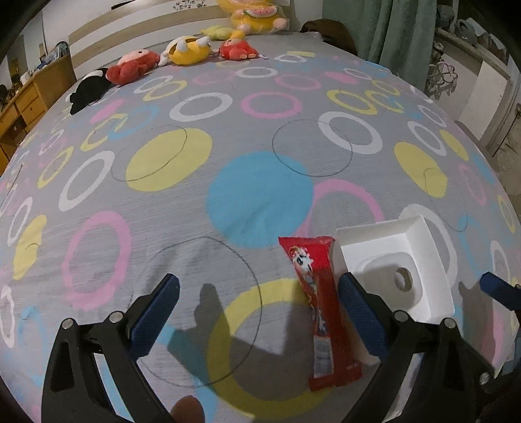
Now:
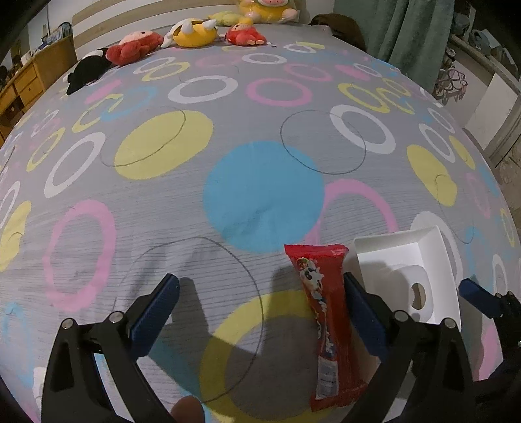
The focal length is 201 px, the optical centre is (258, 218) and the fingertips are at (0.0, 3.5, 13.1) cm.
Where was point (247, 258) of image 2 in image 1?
[245, 253]
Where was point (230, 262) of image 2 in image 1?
[231, 257]
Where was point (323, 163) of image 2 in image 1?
[312, 167]
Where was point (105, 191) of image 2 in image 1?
[120, 203]
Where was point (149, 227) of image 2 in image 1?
[161, 231]
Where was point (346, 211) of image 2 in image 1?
[334, 207]
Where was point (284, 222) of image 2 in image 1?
[277, 220]
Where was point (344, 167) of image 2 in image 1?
[332, 169]
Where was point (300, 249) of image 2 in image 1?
[292, 240]
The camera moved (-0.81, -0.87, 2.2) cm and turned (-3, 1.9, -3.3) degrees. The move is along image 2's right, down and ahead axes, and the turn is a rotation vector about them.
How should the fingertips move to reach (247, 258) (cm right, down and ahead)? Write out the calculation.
Same point in image 1: (245, 253)
Lens distortion: small
Without the rotation = (245, 253) rotated by (3, -1.9, 3.3) degrees = (237, 241)
Disparity in y = 241 - 258 = -17 px
Pixels from centre = 241 - 218 = 23 px
Depth = (focal length · move down - pixels from centre · move ahead) / disparity = (201 · (-0.87) - 23 · 2.2) / (-17) = (-174.87 - 50.6) / (-17) = -225.47 / (-17) = 13.3 cm
Right of the camera = (x - centre x) · depth / focal length = (247 - 258) · 13.3 / 201 = -0.7 cm
Down from the camera = (y - centre y) · depth / focal length = (258 - 218) · 13.3 / 201 = 2.6 cm
From the fingertips = (right, down, depth) - fingertips = (-0.7, 2.6, 13.3) - (0.0, 3.5, 13.1) = (-0.7, -0.9, 0.2) cm
Between the fingers? yes
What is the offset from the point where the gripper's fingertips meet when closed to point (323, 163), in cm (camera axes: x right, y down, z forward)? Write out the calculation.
Same point in image 1: (312, 167)
Lens distortion: too large to triangulate
Depth by eye ≈ 17.7 cm
Right of the camera ≈ 6.2 cm
Down from the camera ≈ -5.2 cm
From the fingertips = (right, down, depth) - fingertips = (6.2, -5.2, 17.7) - (0.0, 3.5, 13.1) = (6.2, -8.7, 4.6) cm
Between the fingers? no
